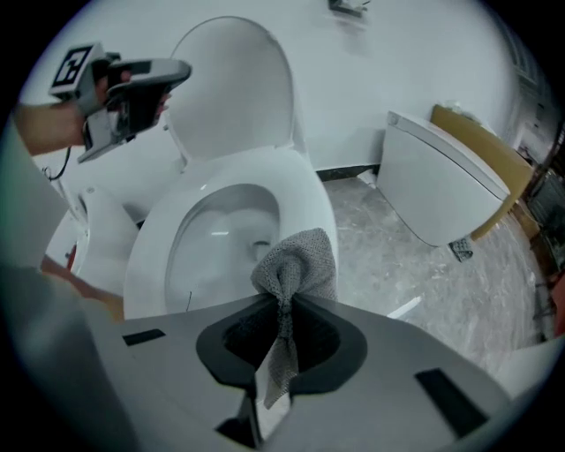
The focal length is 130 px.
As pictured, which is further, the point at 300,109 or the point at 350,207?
the point at 350,207

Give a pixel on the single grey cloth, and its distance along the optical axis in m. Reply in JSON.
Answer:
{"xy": [296, 259], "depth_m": 0.109}

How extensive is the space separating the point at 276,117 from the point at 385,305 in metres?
0.743

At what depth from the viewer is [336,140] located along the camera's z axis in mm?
712

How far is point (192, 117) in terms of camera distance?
25.9 cm

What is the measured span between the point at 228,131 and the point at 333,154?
0.697 m

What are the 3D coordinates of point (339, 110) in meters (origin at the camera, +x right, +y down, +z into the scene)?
(0.294, -0.641, 0.573)

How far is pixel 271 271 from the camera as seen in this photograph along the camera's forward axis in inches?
4.06

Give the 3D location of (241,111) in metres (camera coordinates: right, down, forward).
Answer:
(-0.118, -0.302, 0.278)

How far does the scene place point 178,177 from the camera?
0.896 feet

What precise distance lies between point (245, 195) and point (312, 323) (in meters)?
0.345

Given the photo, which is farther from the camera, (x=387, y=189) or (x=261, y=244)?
(x=387, y=189)

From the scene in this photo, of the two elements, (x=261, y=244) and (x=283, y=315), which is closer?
(x=283, y=315)

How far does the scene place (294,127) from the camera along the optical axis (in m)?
0.303

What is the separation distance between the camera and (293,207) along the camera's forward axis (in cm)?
20.2

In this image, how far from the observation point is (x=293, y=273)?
0.106 meters

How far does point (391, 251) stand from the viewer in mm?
552

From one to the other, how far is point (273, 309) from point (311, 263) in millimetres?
47
